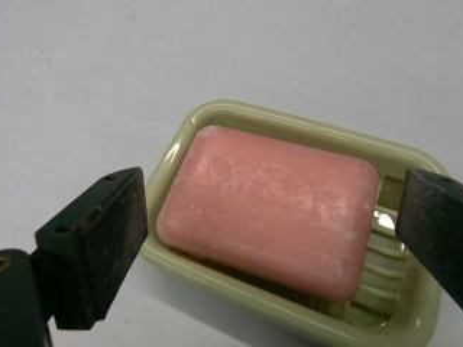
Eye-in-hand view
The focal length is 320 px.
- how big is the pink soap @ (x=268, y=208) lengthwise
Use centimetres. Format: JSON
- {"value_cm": 7.4}
